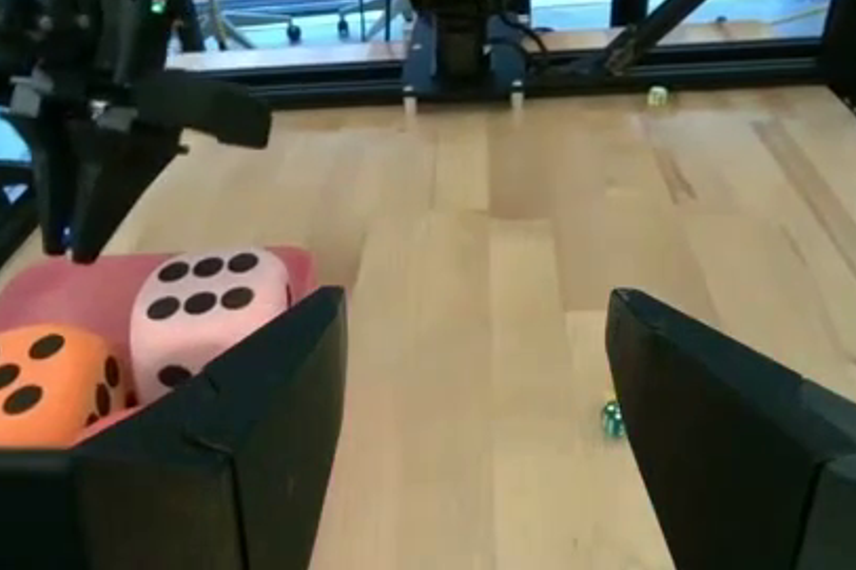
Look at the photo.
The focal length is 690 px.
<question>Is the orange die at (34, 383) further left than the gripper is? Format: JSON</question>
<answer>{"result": true}</answer>
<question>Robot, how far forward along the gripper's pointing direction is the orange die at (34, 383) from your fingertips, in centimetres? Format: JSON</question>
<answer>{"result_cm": 16.9}</answer>
